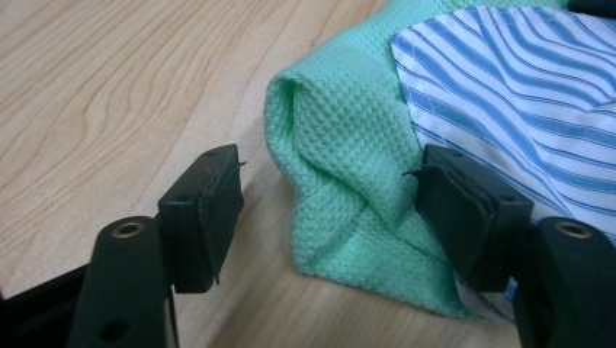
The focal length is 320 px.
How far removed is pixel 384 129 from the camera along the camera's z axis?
0.086 meters

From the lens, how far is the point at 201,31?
5.38 inches

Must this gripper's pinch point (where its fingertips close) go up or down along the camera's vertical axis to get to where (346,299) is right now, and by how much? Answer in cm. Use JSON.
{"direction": "down", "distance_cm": 3.6}

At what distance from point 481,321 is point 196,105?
0.119 metres

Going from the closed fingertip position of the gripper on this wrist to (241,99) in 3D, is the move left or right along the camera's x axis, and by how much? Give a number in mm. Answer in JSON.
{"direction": "left", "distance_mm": 36}

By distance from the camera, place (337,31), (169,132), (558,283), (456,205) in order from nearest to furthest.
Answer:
(558,283) → (456,205) → (169,132) → (337,31)

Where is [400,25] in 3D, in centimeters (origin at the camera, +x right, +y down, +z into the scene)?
(3.0, -4.9, 10.3)

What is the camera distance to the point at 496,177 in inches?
2.86

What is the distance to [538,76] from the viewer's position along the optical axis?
105mm

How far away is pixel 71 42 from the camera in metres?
0.131

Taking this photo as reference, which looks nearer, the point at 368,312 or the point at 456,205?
the point at 456,205

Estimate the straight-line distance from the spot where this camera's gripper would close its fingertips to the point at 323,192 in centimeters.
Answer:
2.9

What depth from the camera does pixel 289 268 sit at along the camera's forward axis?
0.099 metres

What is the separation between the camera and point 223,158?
3.36 inches

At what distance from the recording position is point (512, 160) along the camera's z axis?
8.8 cm

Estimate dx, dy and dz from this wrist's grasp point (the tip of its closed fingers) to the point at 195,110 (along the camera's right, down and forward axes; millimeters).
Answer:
(-53, -26, 9)

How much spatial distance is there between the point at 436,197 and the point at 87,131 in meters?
0.121

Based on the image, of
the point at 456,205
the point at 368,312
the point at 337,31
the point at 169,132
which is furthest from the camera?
the point at 337,31

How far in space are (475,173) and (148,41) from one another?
13.5 cm

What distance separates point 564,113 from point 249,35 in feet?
0.397

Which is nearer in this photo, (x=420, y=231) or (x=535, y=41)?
(x=420, y=231)

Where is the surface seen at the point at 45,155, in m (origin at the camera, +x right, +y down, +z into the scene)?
(-0.093, -0.007, 0.111)

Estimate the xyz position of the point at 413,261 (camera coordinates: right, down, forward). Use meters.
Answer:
(0.029, 0.024, 0.085)

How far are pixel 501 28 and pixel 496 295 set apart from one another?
88mm

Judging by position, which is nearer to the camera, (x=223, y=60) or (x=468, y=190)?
(x=468, y=190)

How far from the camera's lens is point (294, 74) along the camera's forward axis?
0.081m

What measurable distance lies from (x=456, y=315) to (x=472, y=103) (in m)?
0.062
